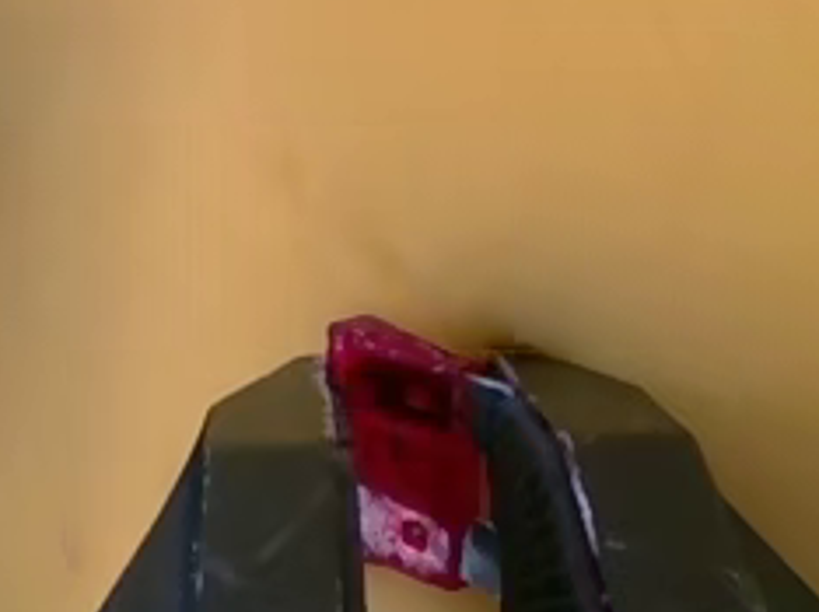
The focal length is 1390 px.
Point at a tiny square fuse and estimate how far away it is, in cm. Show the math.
Location: (404, 449)
Opposite edges: (402, 329), (411, 573)
Size in the image = √((411 − 402)² + (573 − 329)²) = 244 px
Actual size ≈ 1.8 cm
Depth = focal length × actual size ÷ size in the image = 1390 × 1.8 ÷ 244 = 10.3 cm
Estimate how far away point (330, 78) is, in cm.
10.3
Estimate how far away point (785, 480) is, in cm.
8.0
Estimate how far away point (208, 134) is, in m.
0.112
